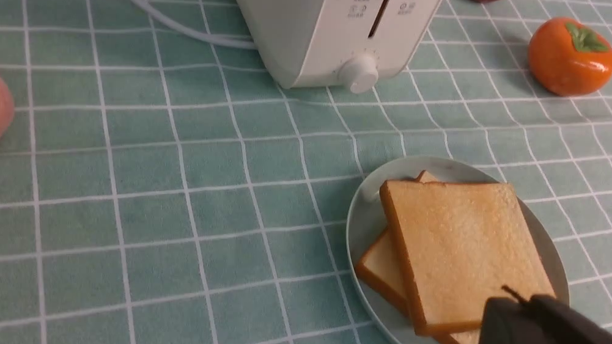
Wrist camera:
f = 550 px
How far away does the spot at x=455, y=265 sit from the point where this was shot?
39.3 centimetres
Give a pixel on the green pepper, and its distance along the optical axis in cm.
no green pepper in view
